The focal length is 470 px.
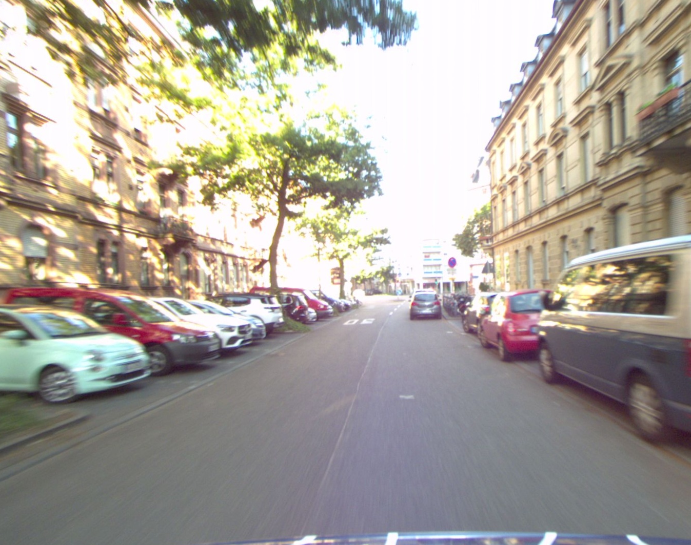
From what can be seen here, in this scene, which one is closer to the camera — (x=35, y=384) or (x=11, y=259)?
(x=35, y=384)

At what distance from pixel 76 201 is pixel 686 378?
20.5 metres

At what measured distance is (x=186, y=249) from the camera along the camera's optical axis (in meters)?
27.0

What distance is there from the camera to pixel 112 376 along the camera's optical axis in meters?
7.66

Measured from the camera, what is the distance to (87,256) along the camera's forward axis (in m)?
19.5

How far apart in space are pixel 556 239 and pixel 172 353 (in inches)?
734

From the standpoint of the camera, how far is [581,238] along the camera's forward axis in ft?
61.3

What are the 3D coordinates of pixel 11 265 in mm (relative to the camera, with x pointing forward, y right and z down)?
(15832, -10267, -135)

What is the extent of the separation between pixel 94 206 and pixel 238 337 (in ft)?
37.0

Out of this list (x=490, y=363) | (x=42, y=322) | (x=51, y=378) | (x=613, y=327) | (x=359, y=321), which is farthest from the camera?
(x=359, y=321)

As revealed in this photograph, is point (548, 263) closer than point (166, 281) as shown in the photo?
Yes

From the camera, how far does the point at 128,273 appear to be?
2206 centimetres

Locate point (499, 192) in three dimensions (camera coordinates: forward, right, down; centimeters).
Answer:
(3298, 1126, -568)

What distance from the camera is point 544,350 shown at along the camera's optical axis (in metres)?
7.39

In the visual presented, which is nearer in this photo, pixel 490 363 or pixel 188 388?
pixel 188 388

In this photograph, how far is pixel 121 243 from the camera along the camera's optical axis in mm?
21735

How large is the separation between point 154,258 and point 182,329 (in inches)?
611

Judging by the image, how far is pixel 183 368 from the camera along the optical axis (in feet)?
31.9

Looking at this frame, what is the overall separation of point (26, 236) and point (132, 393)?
35.8 ft

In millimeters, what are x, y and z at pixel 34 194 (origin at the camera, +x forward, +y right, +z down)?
(17020, -10225, -2516)

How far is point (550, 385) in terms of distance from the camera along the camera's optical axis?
680 centimetres

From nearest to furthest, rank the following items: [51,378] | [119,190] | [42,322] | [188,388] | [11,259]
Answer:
[51,378] < [42,322] < [188,388] < [11,259] < [119,190]

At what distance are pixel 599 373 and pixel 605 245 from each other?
13.3 metres
